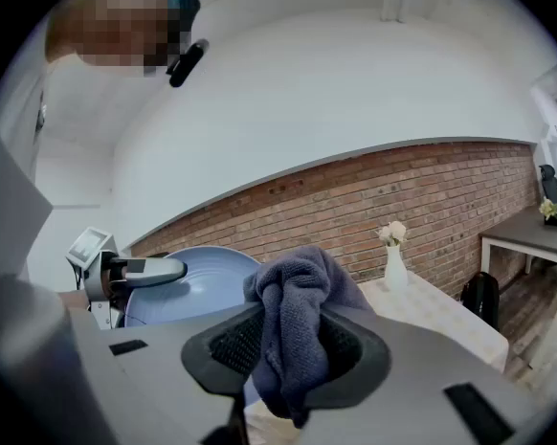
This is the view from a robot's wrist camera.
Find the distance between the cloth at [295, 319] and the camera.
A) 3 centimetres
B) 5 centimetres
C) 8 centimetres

C) 8 centimetres

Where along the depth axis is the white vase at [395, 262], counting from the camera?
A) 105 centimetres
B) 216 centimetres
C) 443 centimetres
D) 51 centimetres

D) 51 centimetres

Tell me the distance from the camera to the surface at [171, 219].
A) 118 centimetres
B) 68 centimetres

A) 118 centimetres

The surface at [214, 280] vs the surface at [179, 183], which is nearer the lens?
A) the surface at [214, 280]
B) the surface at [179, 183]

A) the surface at [214, 280]

